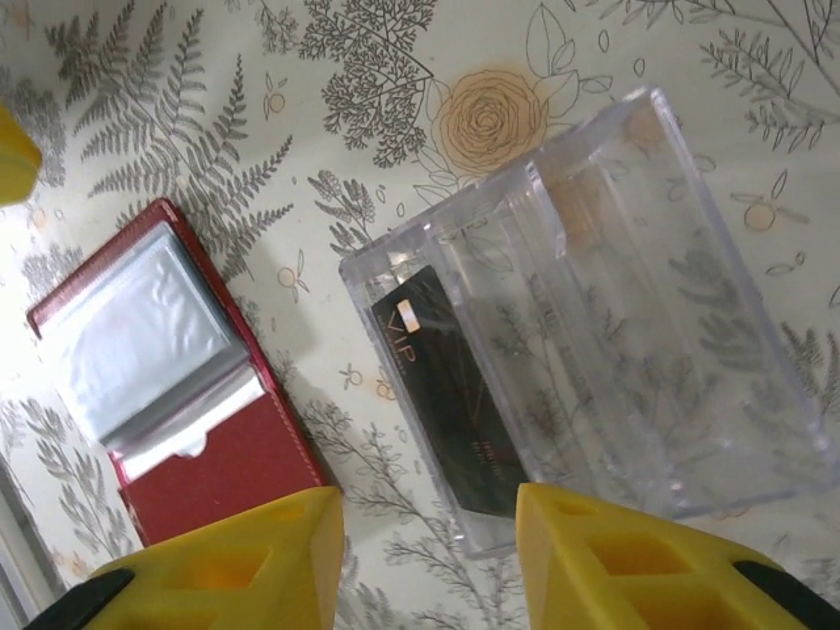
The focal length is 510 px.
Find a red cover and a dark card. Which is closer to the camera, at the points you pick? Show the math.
Red cover: at (255, 460), depth ≈ 22.2 cm
Dark card: at (474, 449), depth ≈ 16.7 cm
Comparison: 16.7 < 22.2
Answer: dark card
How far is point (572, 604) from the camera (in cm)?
6.2
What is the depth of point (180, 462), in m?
0.23
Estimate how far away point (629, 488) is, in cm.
18.7
